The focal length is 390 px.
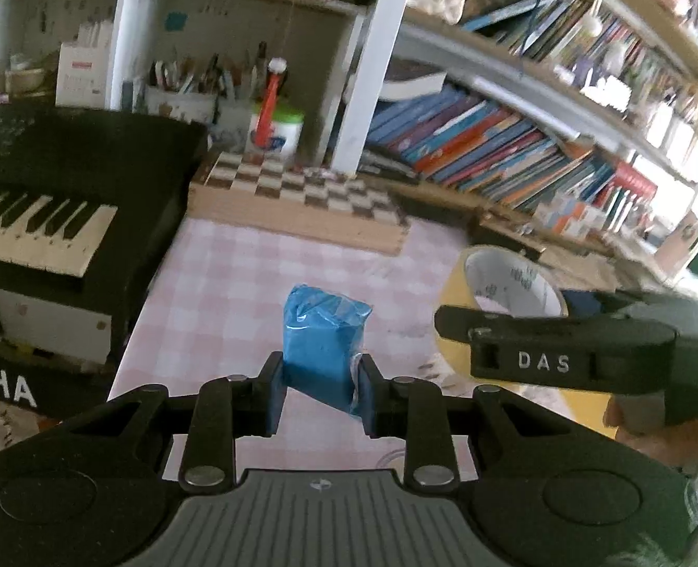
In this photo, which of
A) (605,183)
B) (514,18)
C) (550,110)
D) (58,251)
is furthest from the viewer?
(605,183)

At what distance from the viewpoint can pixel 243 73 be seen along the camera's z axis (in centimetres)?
66.3

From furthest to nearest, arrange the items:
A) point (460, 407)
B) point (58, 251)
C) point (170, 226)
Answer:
point (170, 226) → point (58, 251) → point (460, 407)

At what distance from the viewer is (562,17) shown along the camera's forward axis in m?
0.539

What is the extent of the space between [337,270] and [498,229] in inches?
11.91

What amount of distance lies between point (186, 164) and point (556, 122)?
67.8 cm

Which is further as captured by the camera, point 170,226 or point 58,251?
point 170,226

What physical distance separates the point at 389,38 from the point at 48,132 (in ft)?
1.724

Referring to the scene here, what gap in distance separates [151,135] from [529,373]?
0.551m

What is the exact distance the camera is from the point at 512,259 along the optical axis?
0.253 meters

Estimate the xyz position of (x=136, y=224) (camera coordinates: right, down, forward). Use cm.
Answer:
(-22.6, -6.3, 37.0)

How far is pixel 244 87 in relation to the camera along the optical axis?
0.664m

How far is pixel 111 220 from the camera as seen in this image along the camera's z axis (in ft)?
1.188

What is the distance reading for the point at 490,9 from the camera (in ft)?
1.664

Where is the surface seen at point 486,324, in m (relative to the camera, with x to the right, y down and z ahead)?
(0.066, 0.020, 0.178)

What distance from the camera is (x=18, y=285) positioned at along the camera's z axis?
0.292 meters

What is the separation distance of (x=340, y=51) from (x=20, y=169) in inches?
20.73

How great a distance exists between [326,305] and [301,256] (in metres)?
0.327

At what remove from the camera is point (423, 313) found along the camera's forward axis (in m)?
0.442

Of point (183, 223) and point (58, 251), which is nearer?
point (58, 251)

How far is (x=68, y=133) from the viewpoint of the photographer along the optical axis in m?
0.434

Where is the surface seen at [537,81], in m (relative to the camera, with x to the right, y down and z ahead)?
(0.387, -0.397, 0.641)

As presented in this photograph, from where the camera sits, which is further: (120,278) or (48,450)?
(120,278)
